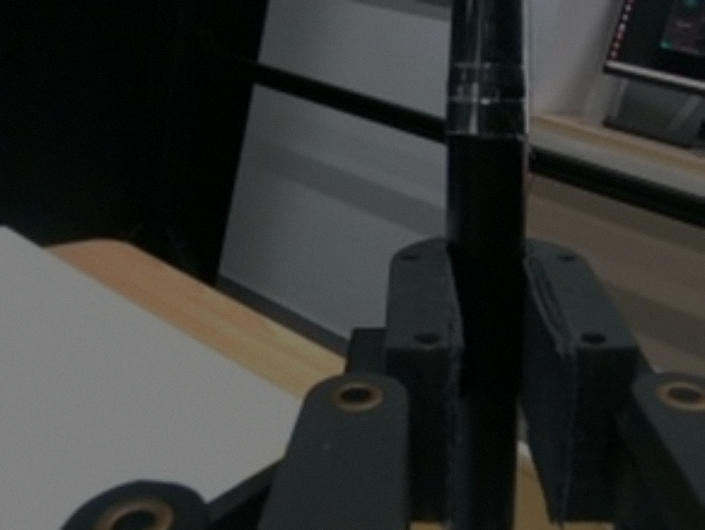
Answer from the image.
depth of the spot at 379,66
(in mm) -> Approximately 1424 millimetres.
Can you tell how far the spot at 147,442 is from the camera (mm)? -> Approximately 331 millimetres.
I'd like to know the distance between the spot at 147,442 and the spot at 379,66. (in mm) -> Approximately 1223 millimetres.
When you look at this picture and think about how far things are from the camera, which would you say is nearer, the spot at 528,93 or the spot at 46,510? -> The spot at 528,93.
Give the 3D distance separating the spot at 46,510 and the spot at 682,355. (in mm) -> Approximately 1232 millimetres.
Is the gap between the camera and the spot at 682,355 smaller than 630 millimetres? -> Nope.
